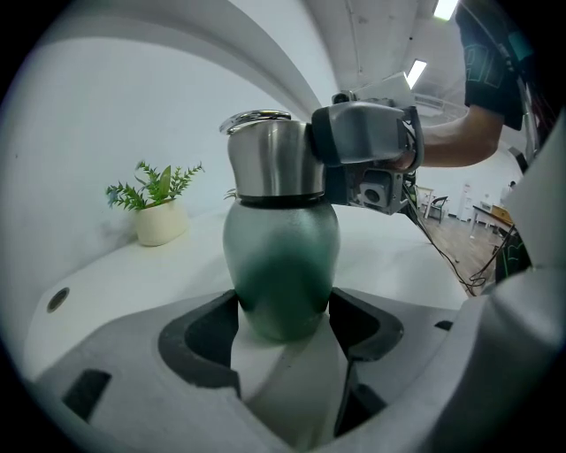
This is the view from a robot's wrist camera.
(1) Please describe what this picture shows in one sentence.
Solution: A wide-angle view shows a green and silver metallic container between dark gripper fingers on a white table, with a second gripping device at its upper part, a potted plant to the left and a room with furniture in the background.
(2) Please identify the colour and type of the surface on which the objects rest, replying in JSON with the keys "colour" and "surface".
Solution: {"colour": "white", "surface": "tabletop"}
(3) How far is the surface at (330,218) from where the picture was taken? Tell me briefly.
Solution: I'd estimate 2.4in.
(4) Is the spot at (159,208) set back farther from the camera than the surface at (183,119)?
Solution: No.
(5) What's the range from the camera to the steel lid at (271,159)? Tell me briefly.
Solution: Maybe 1.9in.
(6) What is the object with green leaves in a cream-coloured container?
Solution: A potted plant
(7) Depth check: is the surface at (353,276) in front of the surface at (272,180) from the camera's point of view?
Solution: No.
